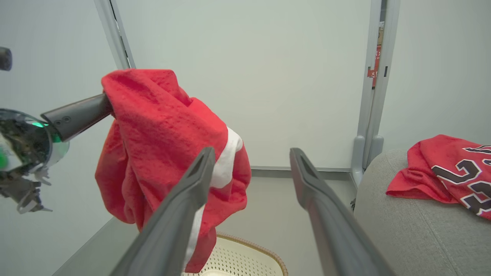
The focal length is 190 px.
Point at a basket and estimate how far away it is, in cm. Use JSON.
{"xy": [239, 258], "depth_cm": 49.8}
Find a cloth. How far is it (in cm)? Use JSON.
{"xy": [166, 125], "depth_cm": 16.3}
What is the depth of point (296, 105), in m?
0.76
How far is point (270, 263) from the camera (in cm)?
44.5
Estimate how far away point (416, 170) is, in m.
0.33
